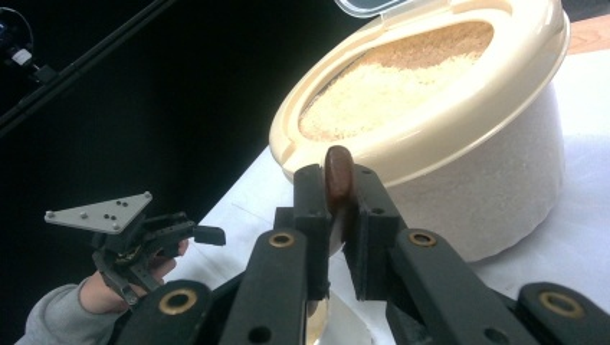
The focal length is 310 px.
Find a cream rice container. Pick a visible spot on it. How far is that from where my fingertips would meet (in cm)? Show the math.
Where the fingertips would meet: pixel (329, 190), depth ≈ 11.2 cm
Cream rice container: pixel (448, 69), depth ≈ 21.7 cm
Ahead = object depth - fingertip depth = 21.7 - 11.2 = 10.5 cm
Right of the fingertips ≈ 9.1 cm
Down from the fingertips ≈ -7.8 cm
Total distance = sqrt(ahead^2 + right^2 + down^2) = sqrt(10.5^2 + 9.1^2 + (-7.8)^2) = 15.9 cm
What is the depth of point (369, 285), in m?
0.081
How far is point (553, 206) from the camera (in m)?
0.214
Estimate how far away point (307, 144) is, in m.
0.207
